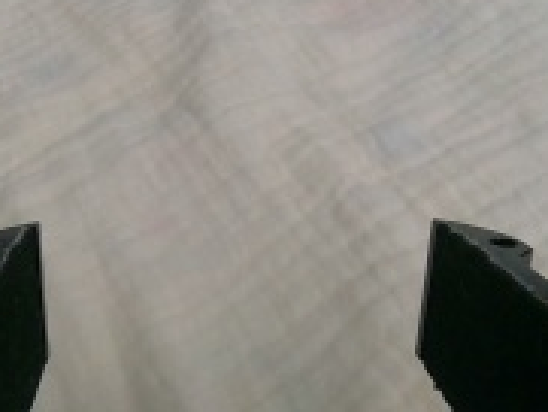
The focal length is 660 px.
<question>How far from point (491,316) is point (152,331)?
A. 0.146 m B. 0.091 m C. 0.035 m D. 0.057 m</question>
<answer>B</answer>
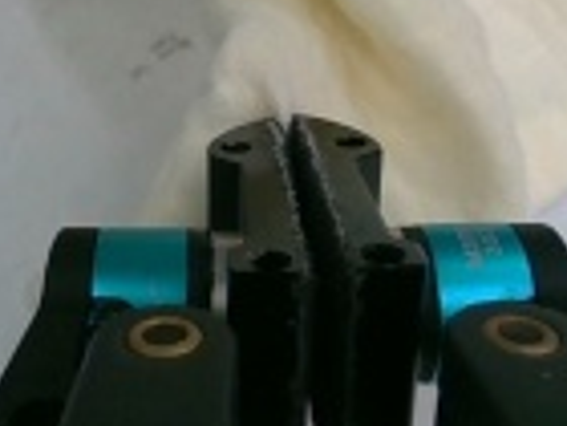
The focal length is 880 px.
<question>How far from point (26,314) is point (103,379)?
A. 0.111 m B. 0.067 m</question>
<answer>A</answer>
